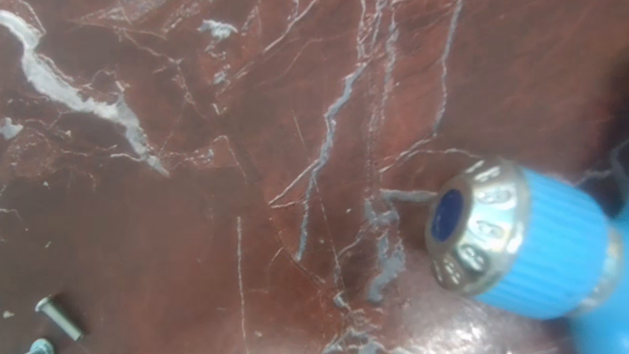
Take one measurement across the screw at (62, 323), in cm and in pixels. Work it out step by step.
Real span ≈ 2.3 cm
Opposite edges: (39, 300), (78, 339)
Apparent span = √((78 - 39)² + (339 - 300)²) = 55 px
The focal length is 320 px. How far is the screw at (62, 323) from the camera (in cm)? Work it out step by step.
Distance = focal length · real span / apparent span = 320 · 2.3 / 55 = 13.4 cm
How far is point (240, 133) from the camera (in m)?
0.129
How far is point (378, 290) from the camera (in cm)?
12.0
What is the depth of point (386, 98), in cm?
12.0
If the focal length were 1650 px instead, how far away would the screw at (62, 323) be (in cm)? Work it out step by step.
Distance = focal length · real span / apparent span = 1650 · 2.3 / 55 = 69.0 cm
